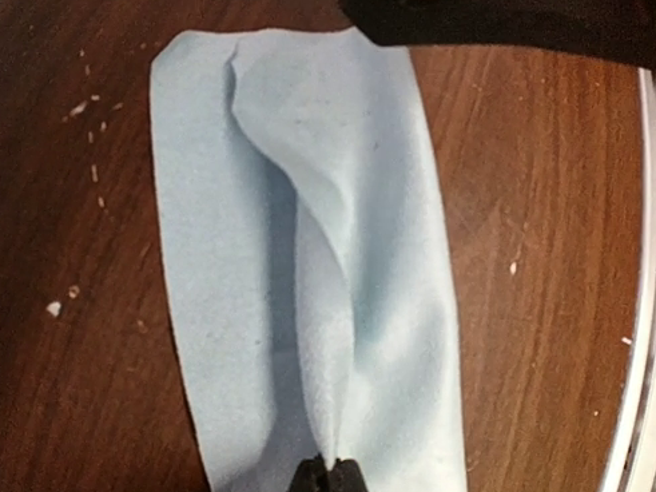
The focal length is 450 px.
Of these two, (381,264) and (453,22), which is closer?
(453,22)

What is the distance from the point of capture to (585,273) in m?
0.144

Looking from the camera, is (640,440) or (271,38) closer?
(271,38)

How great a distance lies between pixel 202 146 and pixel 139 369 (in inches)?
2.17

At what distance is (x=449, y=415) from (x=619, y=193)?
0.123 metres

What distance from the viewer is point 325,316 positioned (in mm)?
107

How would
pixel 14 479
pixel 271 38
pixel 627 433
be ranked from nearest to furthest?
pixel 14 479 → pixel 271 38 → pixel 627 433

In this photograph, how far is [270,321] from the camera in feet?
0.340

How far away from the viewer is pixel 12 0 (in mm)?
94

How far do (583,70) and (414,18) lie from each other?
0.446 ft

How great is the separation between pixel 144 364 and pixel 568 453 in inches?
5.35

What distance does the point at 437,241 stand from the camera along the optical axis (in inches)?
4.57

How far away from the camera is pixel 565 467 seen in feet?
0.416

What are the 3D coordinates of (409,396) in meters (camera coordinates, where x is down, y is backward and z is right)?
(0.038, -0.108, 0.021)

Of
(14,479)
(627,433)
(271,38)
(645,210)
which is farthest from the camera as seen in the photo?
(645,210)

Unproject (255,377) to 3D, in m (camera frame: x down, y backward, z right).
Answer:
(0.030, -0.100, -0.017)

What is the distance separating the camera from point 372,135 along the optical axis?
0.393 feet

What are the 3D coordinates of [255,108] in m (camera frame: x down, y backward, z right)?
(-0.036, -0.112, -0.019)

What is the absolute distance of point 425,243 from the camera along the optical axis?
114mm

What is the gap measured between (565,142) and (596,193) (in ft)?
0.078

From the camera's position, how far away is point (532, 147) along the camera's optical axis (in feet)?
0.478

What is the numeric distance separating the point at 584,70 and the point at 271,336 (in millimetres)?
177

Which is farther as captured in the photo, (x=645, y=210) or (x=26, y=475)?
(x=645, y=210)
